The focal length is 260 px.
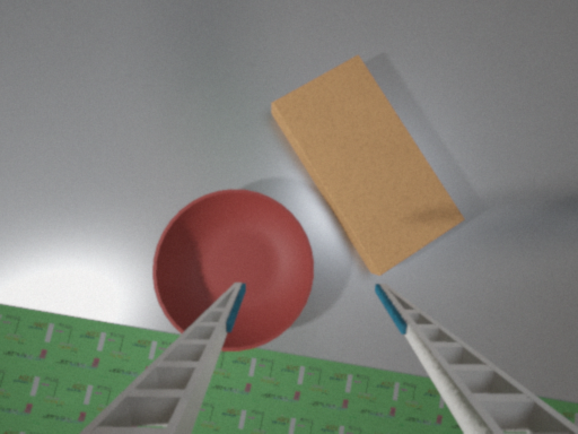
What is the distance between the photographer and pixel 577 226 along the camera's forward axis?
0.28 meters

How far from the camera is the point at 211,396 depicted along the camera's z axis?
103.2cm

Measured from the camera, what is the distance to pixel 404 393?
1.08m

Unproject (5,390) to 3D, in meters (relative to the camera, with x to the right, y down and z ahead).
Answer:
(-1.067, 0.651, 0.989)

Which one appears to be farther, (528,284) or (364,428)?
(364,428)

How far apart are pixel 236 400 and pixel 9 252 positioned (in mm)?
1054

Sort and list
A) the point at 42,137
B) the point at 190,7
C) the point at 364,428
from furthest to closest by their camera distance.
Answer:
the point at 364,428 > the point at 190,7 > the point at 42,137

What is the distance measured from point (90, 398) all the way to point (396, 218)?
133.8 centimetres

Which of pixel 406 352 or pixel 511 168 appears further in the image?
pixel 511 168

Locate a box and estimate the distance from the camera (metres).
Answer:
(366, 165), 0.245 metres

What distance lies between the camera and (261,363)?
1.05 metres

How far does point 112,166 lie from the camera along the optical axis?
0.25 m

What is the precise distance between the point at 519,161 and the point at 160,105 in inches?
14.88

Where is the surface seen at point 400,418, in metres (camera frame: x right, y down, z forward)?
(0.452, 0.819, 1.069)

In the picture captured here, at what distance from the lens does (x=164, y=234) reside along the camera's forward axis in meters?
0.22

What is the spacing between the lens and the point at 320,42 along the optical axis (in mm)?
279

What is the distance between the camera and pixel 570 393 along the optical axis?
0.26m

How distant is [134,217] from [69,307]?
99 millimetres

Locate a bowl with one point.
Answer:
(229, 254)
